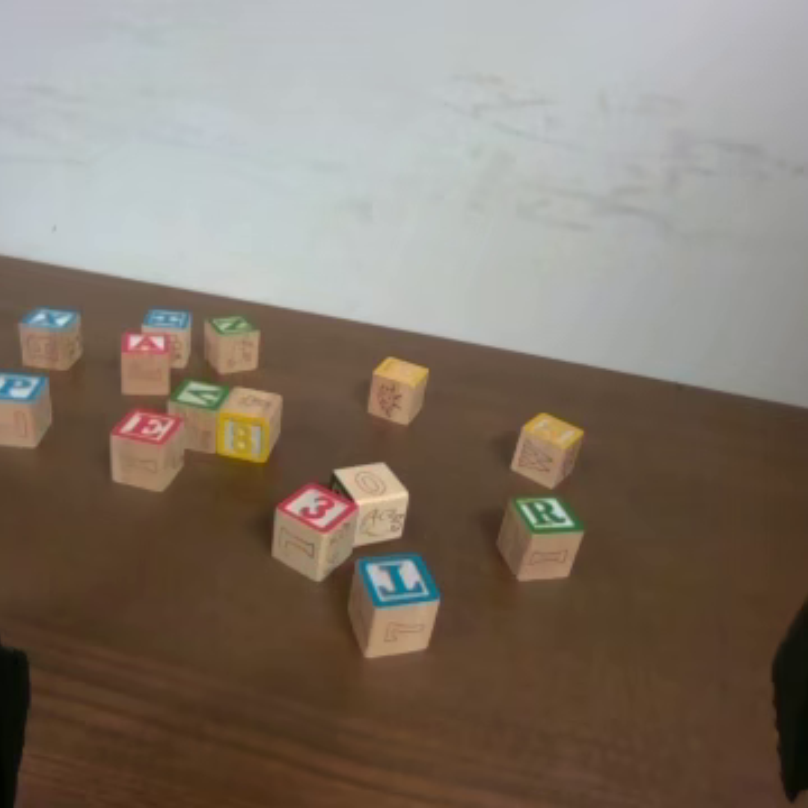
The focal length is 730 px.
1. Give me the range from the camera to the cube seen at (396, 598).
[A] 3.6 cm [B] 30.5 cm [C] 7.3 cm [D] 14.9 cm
B
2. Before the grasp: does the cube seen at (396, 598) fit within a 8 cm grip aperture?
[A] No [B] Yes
B
